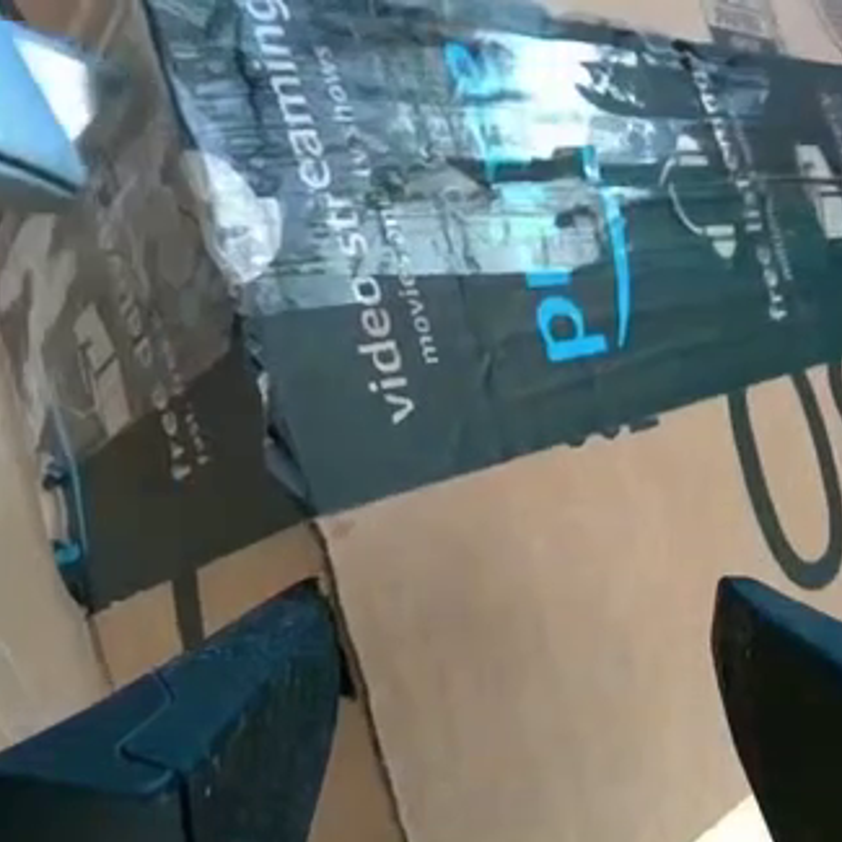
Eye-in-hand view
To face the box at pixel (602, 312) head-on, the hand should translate 0.02 metres right and 0.03 metres up.
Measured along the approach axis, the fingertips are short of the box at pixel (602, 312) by 0.04 metres.
